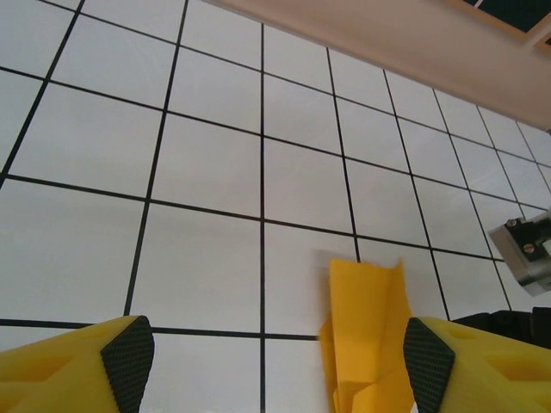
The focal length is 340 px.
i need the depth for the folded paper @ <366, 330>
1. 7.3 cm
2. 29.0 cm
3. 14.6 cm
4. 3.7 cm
2
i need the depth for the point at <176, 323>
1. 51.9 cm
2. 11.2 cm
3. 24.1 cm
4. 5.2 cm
3
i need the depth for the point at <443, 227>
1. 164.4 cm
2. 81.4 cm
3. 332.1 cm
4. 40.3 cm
4
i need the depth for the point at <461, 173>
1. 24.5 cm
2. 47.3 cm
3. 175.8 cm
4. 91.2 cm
2
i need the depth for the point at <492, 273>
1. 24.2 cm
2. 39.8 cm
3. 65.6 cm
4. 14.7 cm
2
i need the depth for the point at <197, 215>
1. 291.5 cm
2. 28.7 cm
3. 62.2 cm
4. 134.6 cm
2
